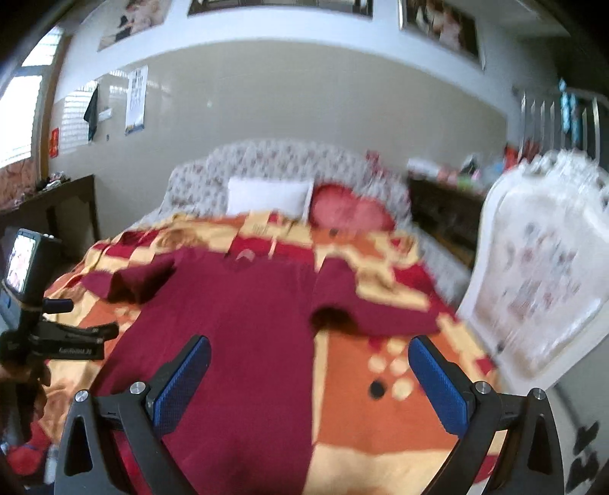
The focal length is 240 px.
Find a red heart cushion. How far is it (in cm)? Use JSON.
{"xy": [335, 205], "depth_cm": 107.5}
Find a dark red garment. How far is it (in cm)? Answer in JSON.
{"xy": [242, 437], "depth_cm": 23.0}
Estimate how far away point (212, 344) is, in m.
0.357
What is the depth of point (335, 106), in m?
1.211
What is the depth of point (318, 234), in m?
0.811
